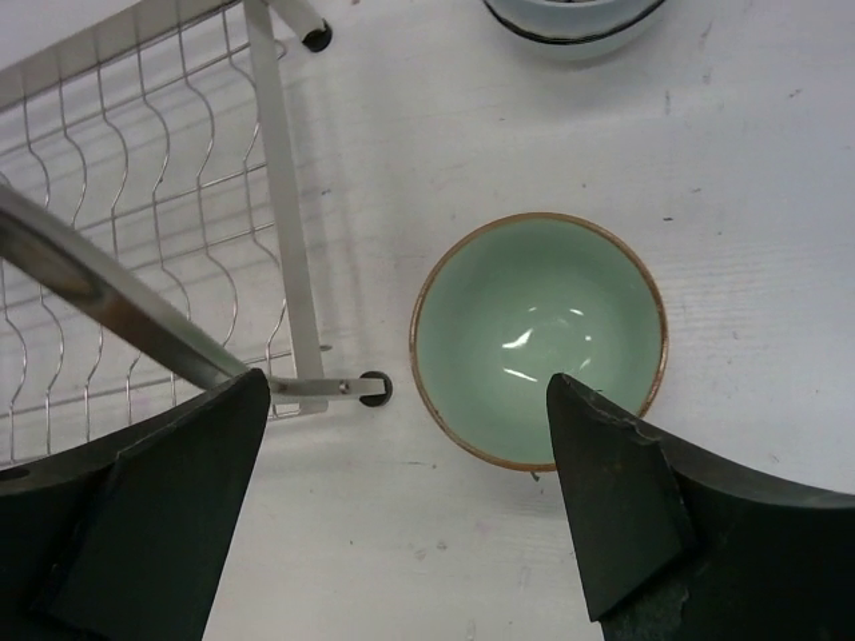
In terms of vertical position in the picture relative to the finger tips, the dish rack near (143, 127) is further up.
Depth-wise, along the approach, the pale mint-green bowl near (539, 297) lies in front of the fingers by 113 mm.
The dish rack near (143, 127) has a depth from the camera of 432 mm.
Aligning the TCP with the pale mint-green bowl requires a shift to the right.
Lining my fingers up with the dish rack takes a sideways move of 233 mm to the left.
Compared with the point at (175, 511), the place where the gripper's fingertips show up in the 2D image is higher.
